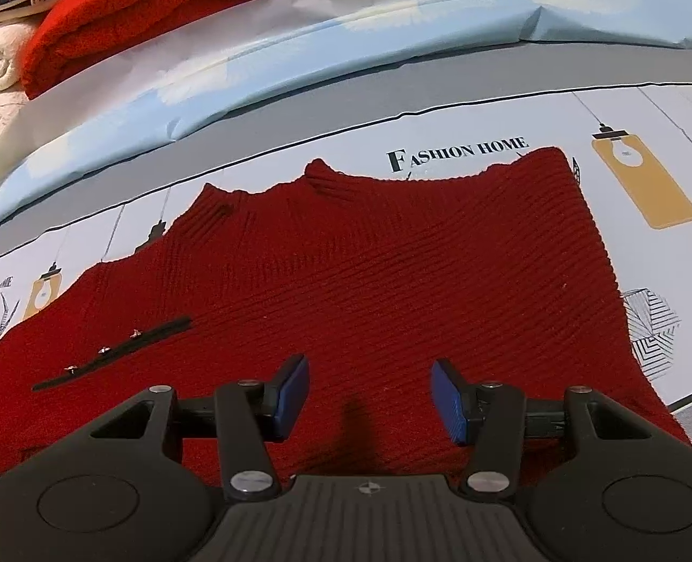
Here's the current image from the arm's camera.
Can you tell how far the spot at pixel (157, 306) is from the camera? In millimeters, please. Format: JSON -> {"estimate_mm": 294}
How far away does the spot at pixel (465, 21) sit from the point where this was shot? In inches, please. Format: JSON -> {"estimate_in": 16.7}
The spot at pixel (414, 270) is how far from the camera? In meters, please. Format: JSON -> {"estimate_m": 0.259}
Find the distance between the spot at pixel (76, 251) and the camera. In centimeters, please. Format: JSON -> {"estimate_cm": 38.7}
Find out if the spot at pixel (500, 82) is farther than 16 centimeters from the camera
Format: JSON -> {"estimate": true}
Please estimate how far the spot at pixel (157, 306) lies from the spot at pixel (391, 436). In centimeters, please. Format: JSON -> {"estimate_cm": 20.8}
